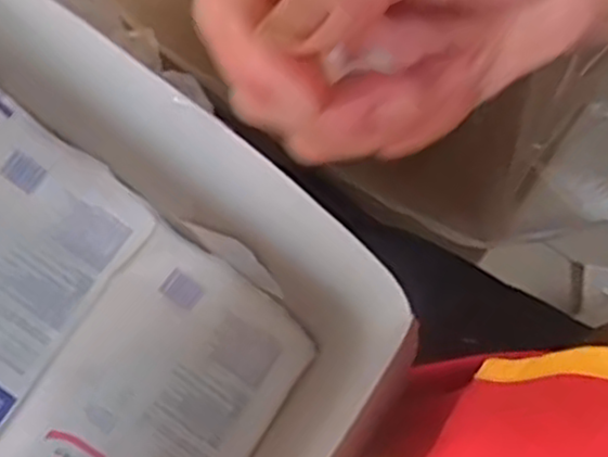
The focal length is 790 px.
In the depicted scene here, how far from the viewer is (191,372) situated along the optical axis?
471 millimetres

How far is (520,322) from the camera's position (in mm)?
498

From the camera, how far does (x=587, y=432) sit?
0.705 feet

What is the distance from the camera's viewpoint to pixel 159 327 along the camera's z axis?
1.536 ft

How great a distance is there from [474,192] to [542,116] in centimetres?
8.9

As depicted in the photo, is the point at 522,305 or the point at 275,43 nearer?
the point at 275,43

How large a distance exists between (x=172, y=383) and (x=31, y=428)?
8.6cm

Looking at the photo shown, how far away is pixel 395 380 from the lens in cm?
34.9

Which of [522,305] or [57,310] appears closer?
[57,310]

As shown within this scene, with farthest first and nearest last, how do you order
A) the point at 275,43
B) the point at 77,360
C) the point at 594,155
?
the point at 594,155 > the point at 77,360 > the point at 275,43

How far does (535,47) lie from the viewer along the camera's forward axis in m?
0.25

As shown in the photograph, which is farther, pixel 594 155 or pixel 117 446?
pixel 594 155

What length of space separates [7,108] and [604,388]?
38.1 cm

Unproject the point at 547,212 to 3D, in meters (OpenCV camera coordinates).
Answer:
(0.188, -0.011, 0.638)

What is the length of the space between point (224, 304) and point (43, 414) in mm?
126

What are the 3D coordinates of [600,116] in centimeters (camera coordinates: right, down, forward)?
(21.6, -8.0, 61.1)

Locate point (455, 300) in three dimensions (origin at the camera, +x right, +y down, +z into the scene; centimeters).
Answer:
(9.3, 4.5, 49.6)

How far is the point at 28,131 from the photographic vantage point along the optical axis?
0.48 m

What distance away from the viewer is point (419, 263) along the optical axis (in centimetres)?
51.1

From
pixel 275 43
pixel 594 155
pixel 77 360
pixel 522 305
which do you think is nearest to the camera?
pixel 275 43

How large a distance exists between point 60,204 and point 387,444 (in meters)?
0.24

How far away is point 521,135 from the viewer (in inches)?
23.48

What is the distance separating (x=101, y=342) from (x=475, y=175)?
330mm
